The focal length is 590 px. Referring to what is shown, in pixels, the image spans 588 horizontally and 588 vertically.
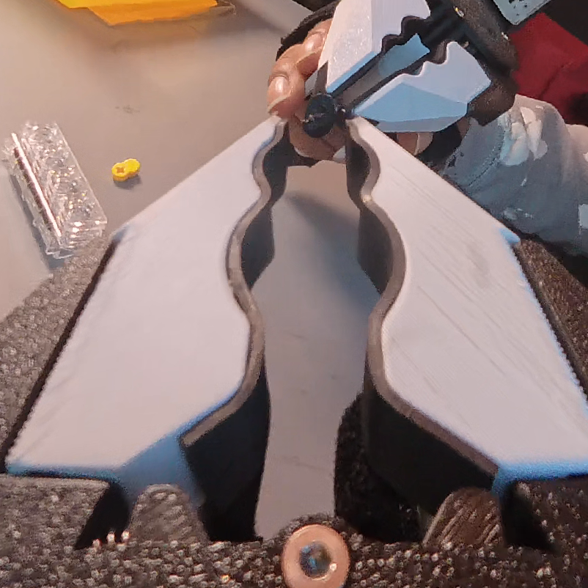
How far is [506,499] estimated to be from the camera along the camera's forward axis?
0.218ft

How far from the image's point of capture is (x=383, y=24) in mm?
191

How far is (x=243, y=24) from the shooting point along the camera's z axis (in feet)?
1.68

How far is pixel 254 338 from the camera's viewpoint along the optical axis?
3.23 inches

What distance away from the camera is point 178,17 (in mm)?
459

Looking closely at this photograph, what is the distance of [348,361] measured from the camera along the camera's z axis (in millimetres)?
273

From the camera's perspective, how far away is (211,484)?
7.7 cm

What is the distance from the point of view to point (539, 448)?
69mm
